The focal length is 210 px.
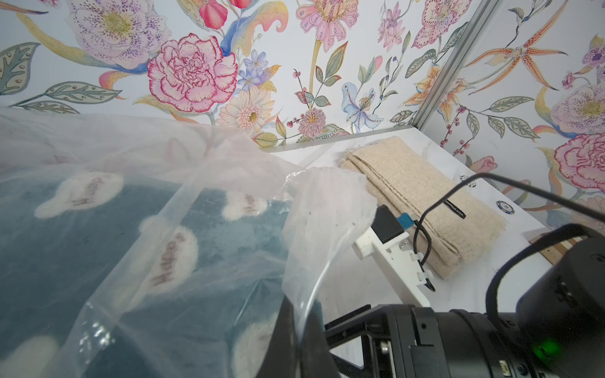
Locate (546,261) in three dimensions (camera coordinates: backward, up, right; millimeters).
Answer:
(-443, -152, 517)

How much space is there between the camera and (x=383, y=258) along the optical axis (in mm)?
173

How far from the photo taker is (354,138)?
0.658 m

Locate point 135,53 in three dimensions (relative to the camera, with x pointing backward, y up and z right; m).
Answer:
(-0.337, 0.195, -0.262)

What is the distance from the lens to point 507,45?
56.6 centimetres

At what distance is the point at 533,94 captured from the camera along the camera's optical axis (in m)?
0.542

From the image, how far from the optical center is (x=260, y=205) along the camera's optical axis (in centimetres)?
24.8

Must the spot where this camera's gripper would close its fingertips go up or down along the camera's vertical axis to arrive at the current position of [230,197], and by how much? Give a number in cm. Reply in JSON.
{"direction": "up", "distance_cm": 3.6}

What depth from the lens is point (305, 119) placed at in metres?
0.578

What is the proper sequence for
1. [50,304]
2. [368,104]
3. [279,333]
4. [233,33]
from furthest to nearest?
[368,104] → [233,33] → [50,304] → [279,333]

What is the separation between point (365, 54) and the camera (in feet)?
1.763

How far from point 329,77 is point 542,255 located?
0.601m

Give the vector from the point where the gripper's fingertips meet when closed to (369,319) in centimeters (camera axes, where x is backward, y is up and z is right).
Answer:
(-4.2, -3.2, 4.5)

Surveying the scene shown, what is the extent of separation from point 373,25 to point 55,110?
2.057 ft

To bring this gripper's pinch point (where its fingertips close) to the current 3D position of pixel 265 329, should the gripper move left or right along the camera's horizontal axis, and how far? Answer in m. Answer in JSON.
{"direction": "left", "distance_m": 0.026}

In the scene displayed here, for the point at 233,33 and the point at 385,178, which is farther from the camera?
the point at 385,178

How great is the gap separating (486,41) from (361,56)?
391 mm

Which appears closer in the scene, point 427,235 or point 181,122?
point 427,235

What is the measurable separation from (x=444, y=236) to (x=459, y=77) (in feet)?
1.822

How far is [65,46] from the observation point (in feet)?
0.978

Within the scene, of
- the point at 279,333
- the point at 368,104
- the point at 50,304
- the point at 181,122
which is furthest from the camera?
the point at 368,104

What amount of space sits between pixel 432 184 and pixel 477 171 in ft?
1.127

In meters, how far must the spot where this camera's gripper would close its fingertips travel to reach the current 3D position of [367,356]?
0.072

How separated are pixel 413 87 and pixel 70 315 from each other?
0.849 meters

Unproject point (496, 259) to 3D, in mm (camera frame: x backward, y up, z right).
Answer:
(-424, -142, 395)

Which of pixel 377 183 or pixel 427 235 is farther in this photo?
pixel 377 183

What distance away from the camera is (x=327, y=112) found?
601mm
